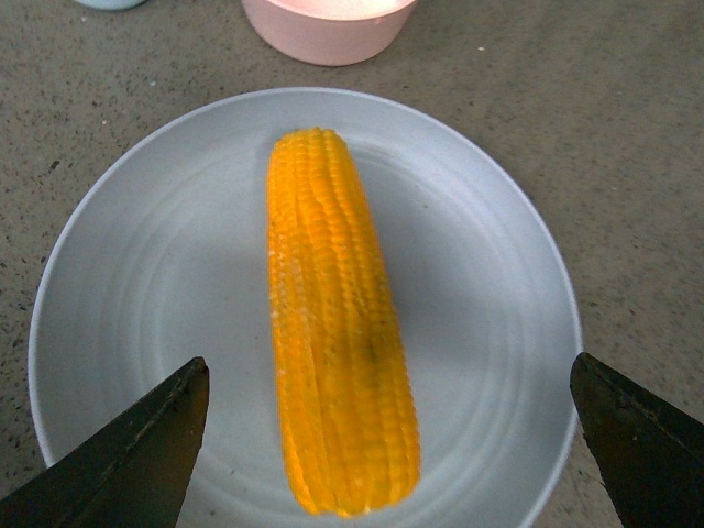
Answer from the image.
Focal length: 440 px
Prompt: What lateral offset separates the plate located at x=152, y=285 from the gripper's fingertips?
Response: left by 0.094m

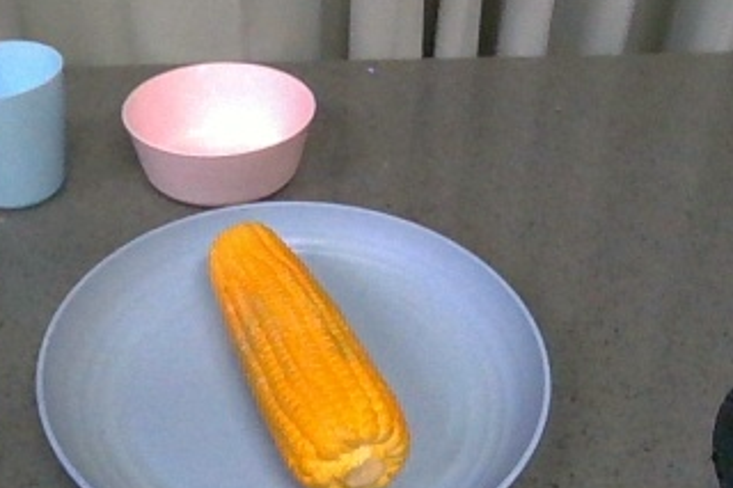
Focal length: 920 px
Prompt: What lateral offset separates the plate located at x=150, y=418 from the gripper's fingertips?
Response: left by 0.057m

